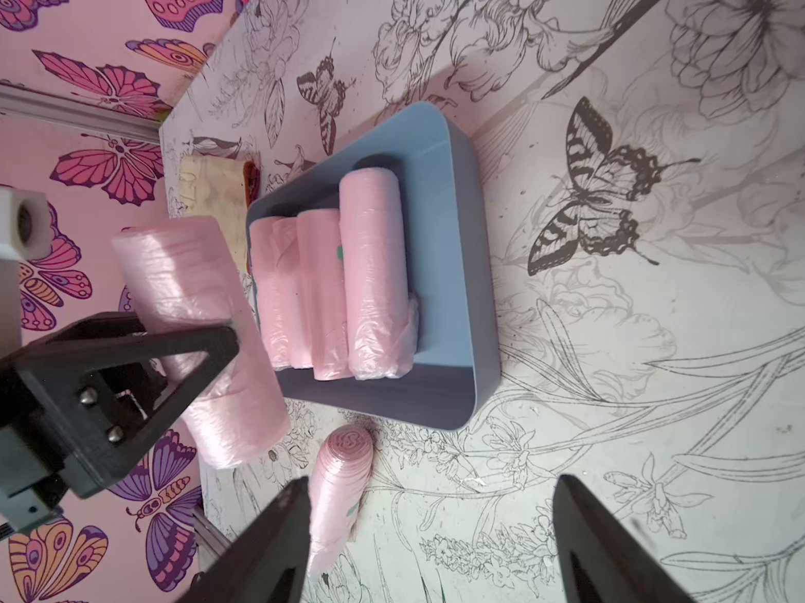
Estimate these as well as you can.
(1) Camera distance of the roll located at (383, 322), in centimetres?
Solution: Looks like 24.3 cm.
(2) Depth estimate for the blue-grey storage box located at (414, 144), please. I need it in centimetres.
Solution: Depth: 24.2 cm.
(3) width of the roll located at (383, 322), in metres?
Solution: 0.045 m, roughly.
